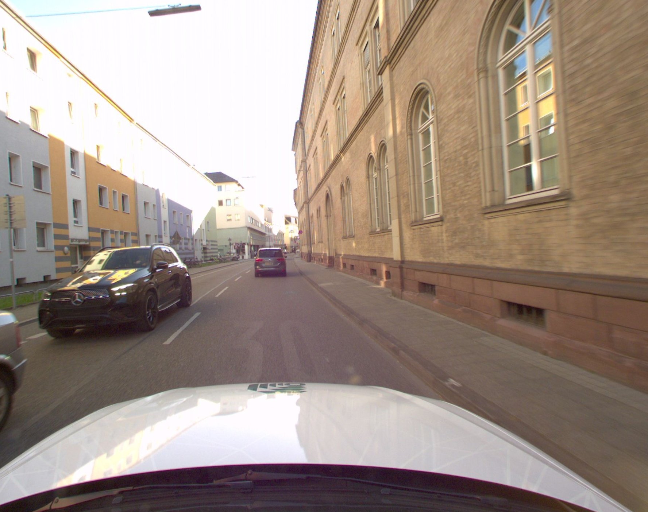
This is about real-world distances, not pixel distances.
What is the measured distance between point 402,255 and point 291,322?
11.5 ft

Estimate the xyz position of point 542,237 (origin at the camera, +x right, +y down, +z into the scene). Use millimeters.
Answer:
(2529, -226, 4622)

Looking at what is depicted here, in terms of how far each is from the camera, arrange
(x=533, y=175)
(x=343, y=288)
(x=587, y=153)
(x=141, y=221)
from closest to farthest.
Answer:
(x=587, y=153) < (x=533, y=175) < (x=343, y=288) < (x=141, y=221)

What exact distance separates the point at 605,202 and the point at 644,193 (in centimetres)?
35

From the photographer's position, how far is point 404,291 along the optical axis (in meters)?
9.03

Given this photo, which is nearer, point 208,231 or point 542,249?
point 542,249

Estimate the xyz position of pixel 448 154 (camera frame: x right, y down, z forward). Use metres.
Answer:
(2.17, -1.79, 6.69)

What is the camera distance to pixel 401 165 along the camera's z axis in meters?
8.95

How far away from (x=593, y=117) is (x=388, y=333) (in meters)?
3.60

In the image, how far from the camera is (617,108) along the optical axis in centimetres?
362

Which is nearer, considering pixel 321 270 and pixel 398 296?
pixel 398 296

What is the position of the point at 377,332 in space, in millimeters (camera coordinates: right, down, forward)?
(820, 1246, 6048)

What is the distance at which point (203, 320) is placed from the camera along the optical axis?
7.49 meters

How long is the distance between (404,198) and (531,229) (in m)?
4.32

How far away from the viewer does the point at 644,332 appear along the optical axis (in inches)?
136

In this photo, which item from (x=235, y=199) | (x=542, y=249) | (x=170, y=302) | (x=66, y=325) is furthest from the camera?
(x=235, y=199)

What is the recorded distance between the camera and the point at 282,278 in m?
17.8

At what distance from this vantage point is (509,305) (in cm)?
549

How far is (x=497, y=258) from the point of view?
5.52 m

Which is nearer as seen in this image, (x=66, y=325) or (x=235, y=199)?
(x=66, y=325)

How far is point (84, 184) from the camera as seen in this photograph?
1861 centimetres

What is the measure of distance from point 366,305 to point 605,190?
17.6ft

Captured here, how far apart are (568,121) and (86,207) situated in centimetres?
2202
